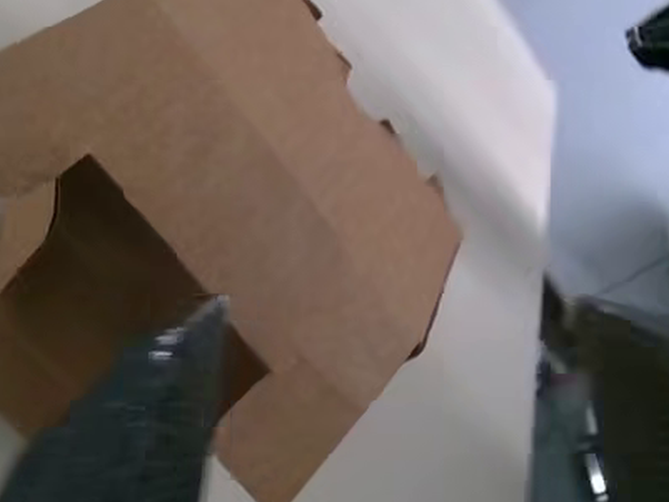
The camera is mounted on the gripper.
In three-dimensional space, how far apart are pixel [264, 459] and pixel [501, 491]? 17.4 centimeters
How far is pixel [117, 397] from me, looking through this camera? 6.8 centimeters
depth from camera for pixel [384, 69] 38.2 centimeters
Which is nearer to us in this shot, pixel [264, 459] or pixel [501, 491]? pixel [264, 459]
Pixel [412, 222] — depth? 17.9 centimeters
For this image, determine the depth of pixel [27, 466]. 6.0 centimeters
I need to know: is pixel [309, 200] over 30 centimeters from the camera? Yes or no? no
